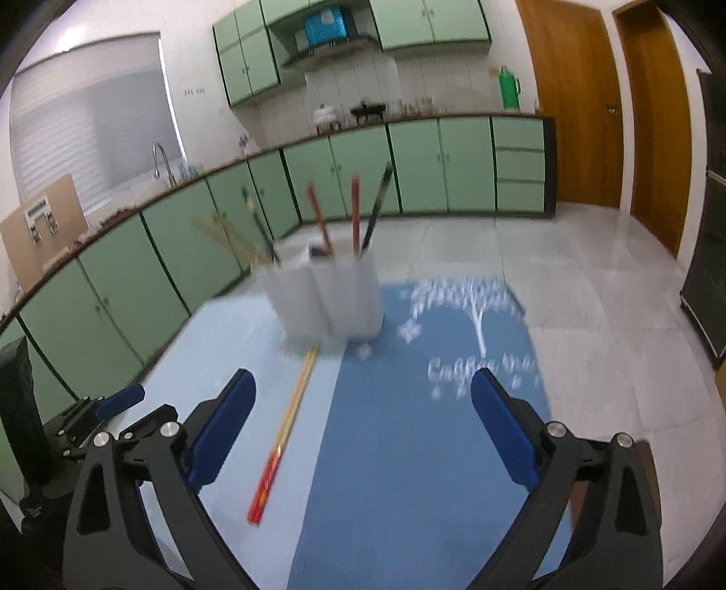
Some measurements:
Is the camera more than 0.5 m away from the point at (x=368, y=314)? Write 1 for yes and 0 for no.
0
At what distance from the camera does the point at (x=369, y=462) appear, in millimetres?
223 mm
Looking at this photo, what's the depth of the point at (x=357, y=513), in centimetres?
18.3 cm
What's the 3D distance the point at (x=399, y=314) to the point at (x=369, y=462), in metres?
0.211 m
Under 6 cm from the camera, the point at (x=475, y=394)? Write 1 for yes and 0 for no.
0
